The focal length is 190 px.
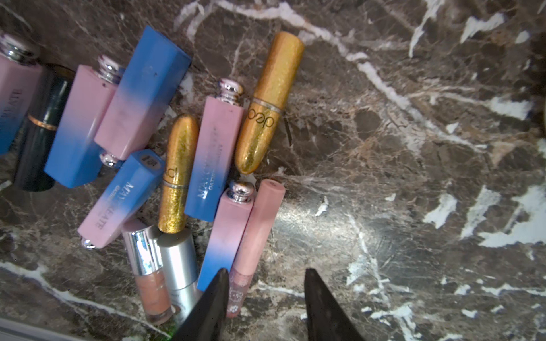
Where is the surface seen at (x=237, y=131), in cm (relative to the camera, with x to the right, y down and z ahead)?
(-1.7, -2.1, 11.1)

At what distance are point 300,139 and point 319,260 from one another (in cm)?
8.7

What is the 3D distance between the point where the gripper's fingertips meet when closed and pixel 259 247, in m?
0.034

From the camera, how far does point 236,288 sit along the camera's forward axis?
0.451 ft

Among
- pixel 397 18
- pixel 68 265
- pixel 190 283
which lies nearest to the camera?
pixel 397 18

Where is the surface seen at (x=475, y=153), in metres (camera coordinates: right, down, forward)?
(0.131, -0.010, 0.120)

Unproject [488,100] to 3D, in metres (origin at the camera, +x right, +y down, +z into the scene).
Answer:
(0.130, -0.038, 0.112)

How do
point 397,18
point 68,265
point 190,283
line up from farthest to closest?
point 68,265, point 190,283, point 397,18

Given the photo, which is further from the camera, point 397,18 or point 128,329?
point 128,329

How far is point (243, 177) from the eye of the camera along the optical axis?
0.133 metres

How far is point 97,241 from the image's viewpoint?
5.07 inches

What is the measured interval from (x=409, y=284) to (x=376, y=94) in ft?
0.445

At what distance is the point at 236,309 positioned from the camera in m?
0.144

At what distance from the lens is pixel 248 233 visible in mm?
127

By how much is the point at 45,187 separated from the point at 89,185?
0.023 m

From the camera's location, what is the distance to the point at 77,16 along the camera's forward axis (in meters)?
0.113

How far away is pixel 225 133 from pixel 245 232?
0.063m

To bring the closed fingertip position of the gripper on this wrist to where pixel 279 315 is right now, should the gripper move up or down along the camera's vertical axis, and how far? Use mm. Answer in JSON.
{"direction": "down", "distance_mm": 65}

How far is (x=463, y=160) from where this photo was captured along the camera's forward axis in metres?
0.121

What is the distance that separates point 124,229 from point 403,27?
0.671 feet

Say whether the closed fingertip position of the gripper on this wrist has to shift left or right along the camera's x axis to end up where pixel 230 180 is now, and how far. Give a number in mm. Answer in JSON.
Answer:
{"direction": "left", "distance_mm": 26}

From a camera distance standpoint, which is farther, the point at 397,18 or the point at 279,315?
the point at 279,315

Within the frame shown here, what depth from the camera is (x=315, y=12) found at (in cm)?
10.6

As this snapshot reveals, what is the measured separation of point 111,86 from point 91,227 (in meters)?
0.087

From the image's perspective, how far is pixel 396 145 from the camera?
12.1 cm

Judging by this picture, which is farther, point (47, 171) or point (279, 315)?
point (279, 315)

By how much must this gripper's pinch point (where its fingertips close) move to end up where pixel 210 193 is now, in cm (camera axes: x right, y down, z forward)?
(-3.5, -3.7, 2.1)
